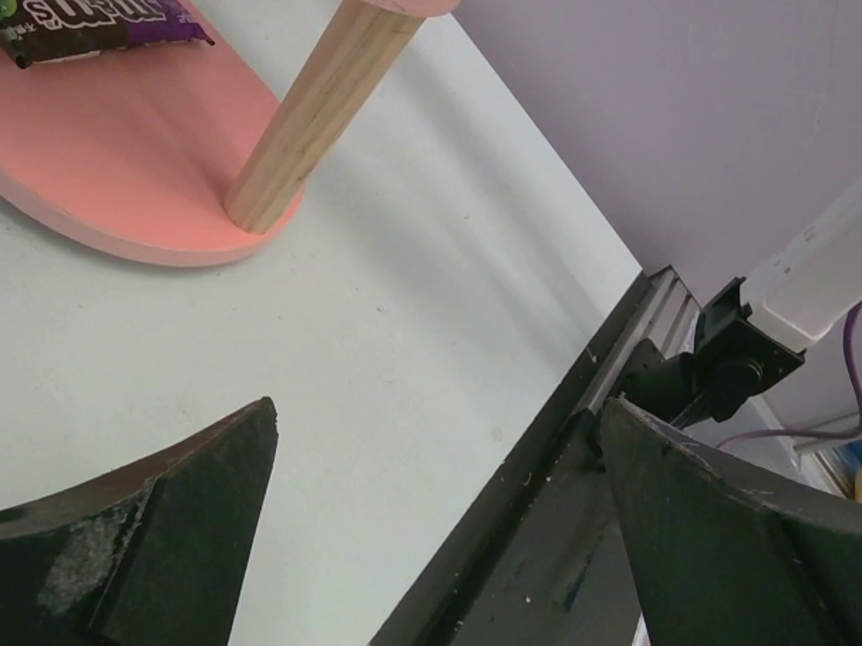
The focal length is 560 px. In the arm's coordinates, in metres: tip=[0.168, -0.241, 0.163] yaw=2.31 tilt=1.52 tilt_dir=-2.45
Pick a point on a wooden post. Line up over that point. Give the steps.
Wooden post: pixel (363, 39)
Spot straight below the gripper: (229, 545)
Offset right in the image ~ -0.037 m (measured parallel to the ground, though from here the point appears right of the landing spot)
Offset up in the image ~ 0.152 m
Image right, in the arm's axes = (cos(yaw), sin(yaw)) = (cos(2.31), sin(2.31)) = (-0.674, 0.739)
Image up, in the arm's axes = (-sin(yaw), cos(yaw)) = (-0.739, -0.674)
Move = offset right * image right + offset up * image up = -0.037 * (-0.674, 0.739) + 0.152 * (-0.739, -0.674) = (-0.087, -0.130) m
New position = tip + move = (0.168, -0.241) + (-0.087, -0.130) = (0.081, -0.371) m
Length of the move = sqrt((-0.087)**2 + (-0.130)**2) = 0.156 m
Lined up already (within 0.02 m)? 0.156 >= 0.02, so no
